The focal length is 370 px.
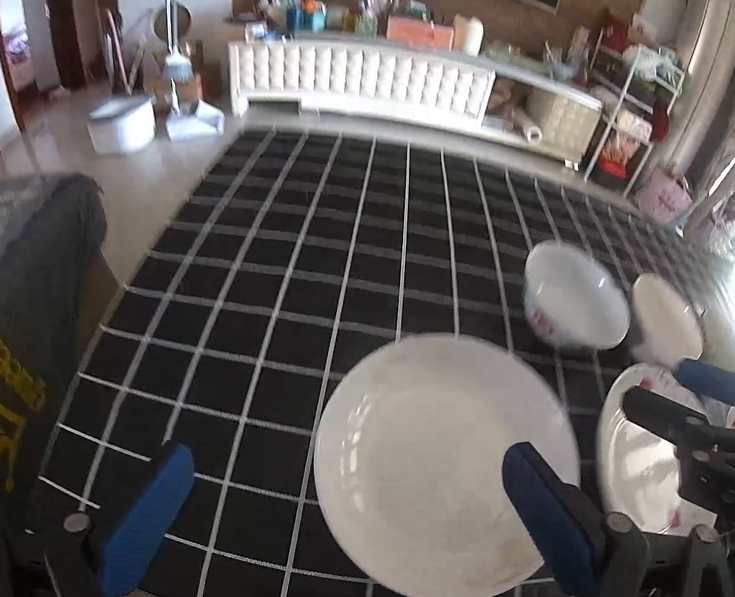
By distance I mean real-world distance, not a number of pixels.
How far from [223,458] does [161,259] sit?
213 mm

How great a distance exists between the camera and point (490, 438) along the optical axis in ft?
0.81

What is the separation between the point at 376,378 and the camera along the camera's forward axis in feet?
0.83

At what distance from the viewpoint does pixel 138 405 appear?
0.23 meters

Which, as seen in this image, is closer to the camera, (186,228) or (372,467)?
(372,467)

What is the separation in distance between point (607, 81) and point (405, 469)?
2046mm

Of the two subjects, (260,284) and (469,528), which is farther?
(260,284)

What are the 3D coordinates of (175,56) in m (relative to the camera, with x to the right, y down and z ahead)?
(-0.790, -1.065, 1.176)

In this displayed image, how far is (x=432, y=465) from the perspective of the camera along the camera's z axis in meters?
0.23

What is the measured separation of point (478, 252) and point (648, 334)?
8.11 inches

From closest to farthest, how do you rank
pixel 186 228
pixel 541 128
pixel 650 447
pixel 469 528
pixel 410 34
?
pixel 469 528 < pixel 650 447 < pixel 186 228 < pixel 410 34 < pixel 541 128

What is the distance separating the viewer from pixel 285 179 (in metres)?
0.44

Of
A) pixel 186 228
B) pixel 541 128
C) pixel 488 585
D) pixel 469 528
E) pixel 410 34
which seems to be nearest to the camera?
pixel 488 585

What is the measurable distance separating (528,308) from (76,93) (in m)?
3.76

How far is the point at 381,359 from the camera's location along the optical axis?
259 millimetres

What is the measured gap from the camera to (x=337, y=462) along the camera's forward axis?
0.693 feet

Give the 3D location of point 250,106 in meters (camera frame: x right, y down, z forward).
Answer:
(-0.563, -0.981, 1.616)

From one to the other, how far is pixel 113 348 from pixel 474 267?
355mm

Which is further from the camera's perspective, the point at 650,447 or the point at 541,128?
the point at 541,128

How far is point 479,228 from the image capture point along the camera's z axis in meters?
0.42

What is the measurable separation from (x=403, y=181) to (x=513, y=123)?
152.8cm

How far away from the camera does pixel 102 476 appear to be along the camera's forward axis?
19.1 cm

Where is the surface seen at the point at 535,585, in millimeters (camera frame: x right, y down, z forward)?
(125, 198, 182)
